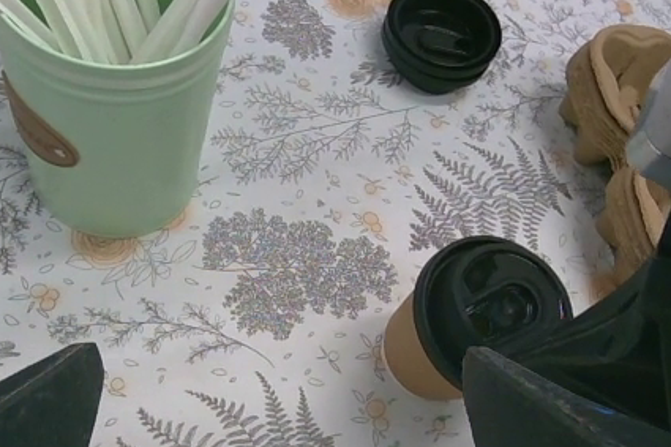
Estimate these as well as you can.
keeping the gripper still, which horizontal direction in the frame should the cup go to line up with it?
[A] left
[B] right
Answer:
[B] right
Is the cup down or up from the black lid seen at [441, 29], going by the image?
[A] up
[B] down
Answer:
[B] down
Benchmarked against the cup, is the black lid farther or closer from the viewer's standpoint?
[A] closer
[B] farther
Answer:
[B] farther
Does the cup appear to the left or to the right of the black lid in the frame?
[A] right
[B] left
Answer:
[B] left
